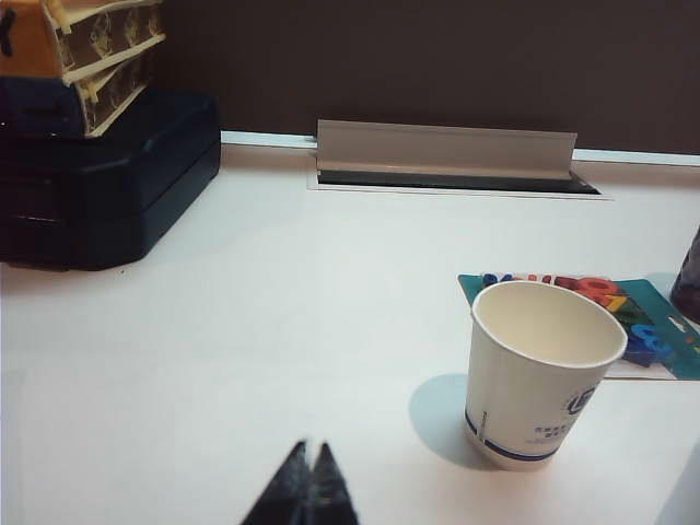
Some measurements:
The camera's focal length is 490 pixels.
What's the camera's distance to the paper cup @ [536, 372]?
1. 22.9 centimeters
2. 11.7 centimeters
1.
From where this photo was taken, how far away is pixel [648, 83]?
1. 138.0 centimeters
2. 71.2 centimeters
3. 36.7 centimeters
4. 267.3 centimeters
2.
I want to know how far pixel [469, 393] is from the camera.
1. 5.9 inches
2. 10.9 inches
2.
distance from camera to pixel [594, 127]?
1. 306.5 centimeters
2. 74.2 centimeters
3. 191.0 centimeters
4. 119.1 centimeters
2.
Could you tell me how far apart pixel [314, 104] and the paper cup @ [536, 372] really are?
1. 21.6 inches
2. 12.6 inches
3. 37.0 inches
1.
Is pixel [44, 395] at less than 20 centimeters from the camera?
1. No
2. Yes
1.
